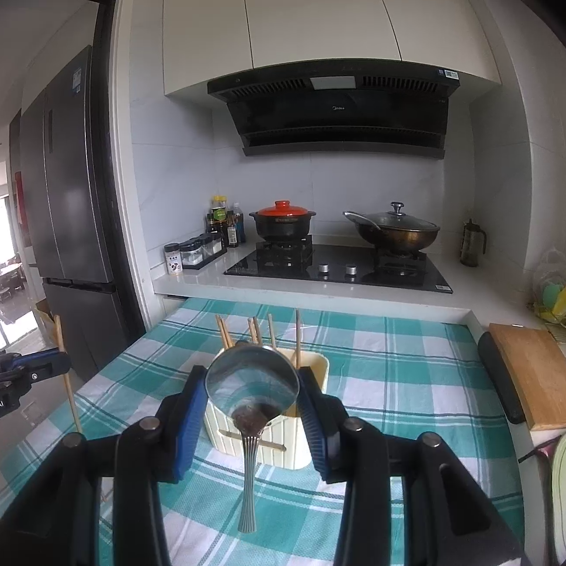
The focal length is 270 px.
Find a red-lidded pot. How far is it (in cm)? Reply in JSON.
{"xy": [280, 223], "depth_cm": 91.8}
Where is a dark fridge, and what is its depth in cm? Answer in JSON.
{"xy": [77, 240], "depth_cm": 95.9}
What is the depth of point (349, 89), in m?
0.708
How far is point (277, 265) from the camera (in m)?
0.950
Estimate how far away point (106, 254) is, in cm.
89.9
